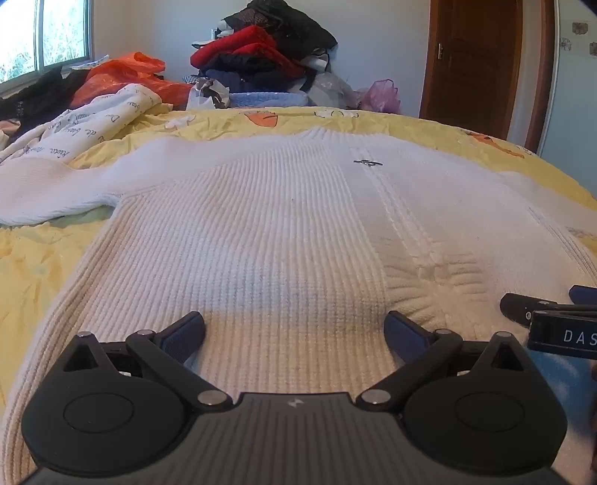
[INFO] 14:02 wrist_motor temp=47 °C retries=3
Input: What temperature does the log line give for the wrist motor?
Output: The log gives a wrist motor temperature of 47 °C.
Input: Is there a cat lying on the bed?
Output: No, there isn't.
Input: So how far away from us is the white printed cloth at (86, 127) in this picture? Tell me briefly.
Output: 358 millimeters.
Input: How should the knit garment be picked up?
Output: Grip a fold of the fabric gently and lift slowly so the knit doesn't snag or stretch.
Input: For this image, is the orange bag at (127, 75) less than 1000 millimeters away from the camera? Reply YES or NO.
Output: YES
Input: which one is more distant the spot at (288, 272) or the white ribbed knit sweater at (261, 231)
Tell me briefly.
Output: Looks like the white ribbed knit sweater at (261, 231).
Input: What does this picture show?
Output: A white ribbed knit garment is spread out on a bed with a yellow cover, with a pile of clothes behind it and black gripper parts in the foreground.
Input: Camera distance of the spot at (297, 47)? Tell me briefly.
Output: Roughly 1438 millimeters.
